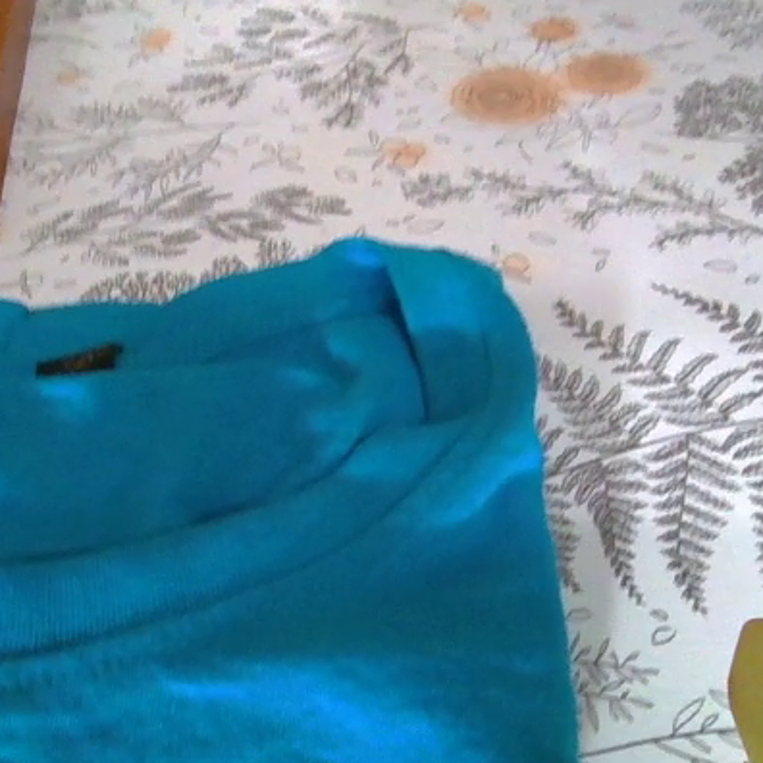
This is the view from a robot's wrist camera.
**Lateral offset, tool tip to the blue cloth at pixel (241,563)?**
About 0.7 inches to the left, I think.

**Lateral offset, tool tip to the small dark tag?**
About 2.2 inches to the left, I think.

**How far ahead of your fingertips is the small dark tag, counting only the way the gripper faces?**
Close to 3.3 inches.

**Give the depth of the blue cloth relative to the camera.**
Roughly 5.0 inches from the viewpoint.

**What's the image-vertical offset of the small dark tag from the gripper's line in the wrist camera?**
Go 0.2 inches up.

